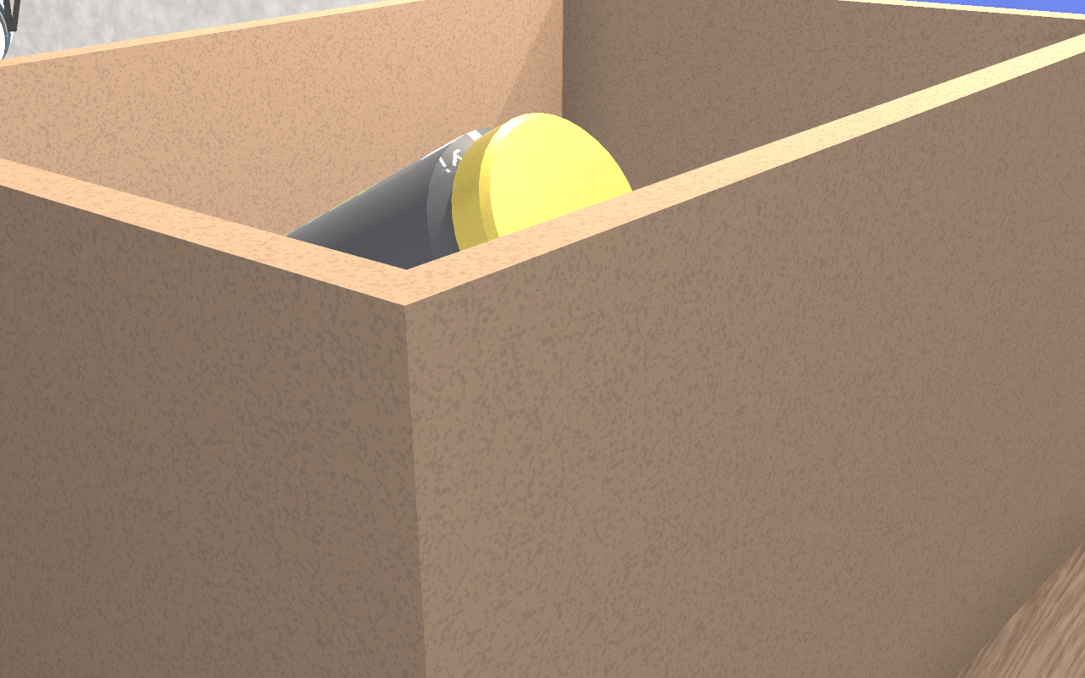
**Question:** How far away does point 447,259 sit from the point where this was shot?
**Answer:** 25.7 cm

**Question:** distance point 600,396 and point 447,259
**Answer:** 4.9 cm

**Question:** How far back from the lens is point 258,12?
**Answer:** 411.8 cm

**Question:** distance from camera to point 196,554?
**Answer:** 30.6 cm

**Question:** Identify whichever of point 600,396 and point 240,15 lies farther from the camera.
**Answer:** Point 240,15

**Question:** Give me the range from the camera to point 24,48.
**Answer:** 488.4 cm

**Question:** Depth of point 115,674 from the viewer?
**Answer:** 35.2 cm

